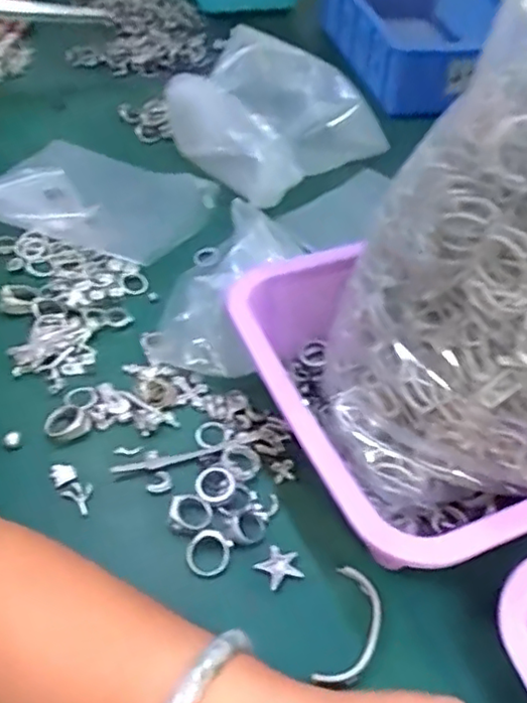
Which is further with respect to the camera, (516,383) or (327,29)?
(327,29)

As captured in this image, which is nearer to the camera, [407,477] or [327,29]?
[407,477]

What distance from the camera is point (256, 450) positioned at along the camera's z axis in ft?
1.36

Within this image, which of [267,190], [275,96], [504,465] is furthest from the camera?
[275,96]

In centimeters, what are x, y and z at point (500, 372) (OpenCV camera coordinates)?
(10.1, 0.9, 27.3)

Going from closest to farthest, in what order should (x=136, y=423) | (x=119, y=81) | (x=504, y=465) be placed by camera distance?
(x=504, y=465), (x=136, y=423), (x=119, y=81)

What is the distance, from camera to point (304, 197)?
62.0 centimetres

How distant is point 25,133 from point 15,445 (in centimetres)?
45.5

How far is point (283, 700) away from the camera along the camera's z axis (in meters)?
0.25

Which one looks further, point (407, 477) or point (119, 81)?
point (119, 81)

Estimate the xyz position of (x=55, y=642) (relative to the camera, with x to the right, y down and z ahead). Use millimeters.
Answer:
(-87, 122, 270)

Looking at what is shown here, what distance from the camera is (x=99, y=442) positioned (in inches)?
16.39

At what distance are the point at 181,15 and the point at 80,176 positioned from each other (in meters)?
0.41

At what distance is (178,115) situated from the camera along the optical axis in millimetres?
654

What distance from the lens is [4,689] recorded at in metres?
0.26

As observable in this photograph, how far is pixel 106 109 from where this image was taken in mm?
777

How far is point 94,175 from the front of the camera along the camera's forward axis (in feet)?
1.99

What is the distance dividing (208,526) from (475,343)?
0.19m

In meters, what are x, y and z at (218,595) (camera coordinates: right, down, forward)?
(-0.025, 0.134, 0.353)

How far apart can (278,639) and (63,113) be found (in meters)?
0.62

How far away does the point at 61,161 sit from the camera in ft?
2.02

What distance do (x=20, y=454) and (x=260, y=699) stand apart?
231mm

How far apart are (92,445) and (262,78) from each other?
0.41m
